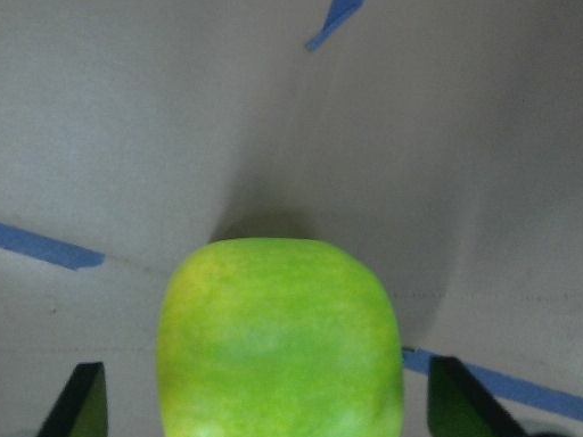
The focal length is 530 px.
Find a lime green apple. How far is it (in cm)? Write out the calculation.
Pixel: (279, 356)
Opposite edges: (157, 345), (399, 345)
Span in the image = 399 - 157 = 242 px
Actual span ~ 6.7 cm
Depth = focal length * actual span / span in the image = 530 * 6.7 / 242 = 14.7 cm
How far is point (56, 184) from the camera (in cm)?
19.7
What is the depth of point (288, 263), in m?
0.147
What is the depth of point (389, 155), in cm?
18.8
